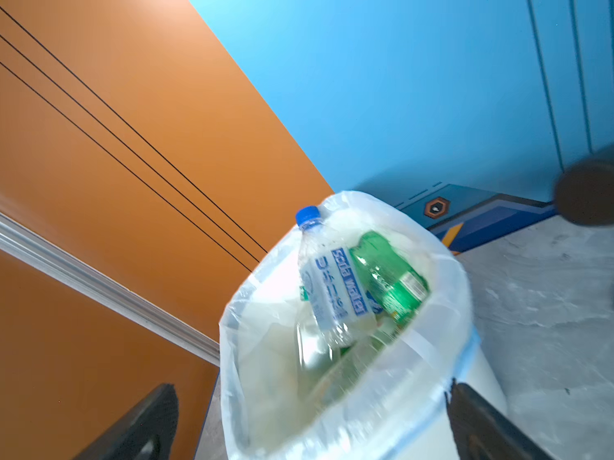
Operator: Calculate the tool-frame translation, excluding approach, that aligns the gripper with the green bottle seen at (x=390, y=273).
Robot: 0.097 m to the right, 0.095 m down
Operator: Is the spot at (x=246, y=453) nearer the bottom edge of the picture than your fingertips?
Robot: yes
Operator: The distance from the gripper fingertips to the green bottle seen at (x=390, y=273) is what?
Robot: 0.253 m
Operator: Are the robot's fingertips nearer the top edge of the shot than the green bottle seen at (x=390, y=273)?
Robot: no
